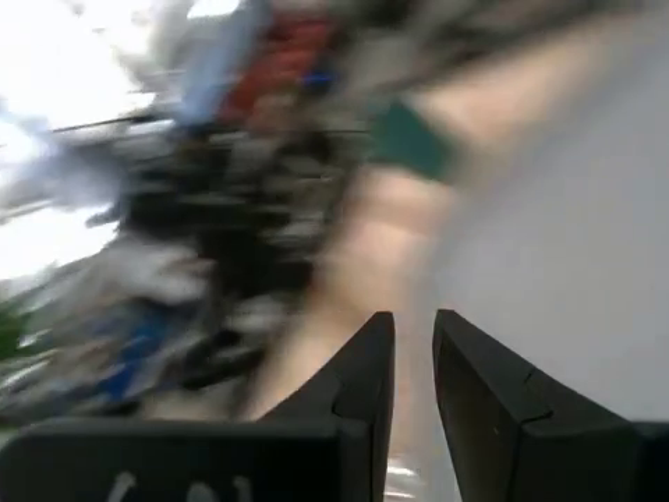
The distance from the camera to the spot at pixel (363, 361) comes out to 8 cm.
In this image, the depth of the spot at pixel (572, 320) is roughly 26 cm.
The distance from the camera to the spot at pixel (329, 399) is 6 cm.
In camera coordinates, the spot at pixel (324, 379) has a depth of 7 cm.
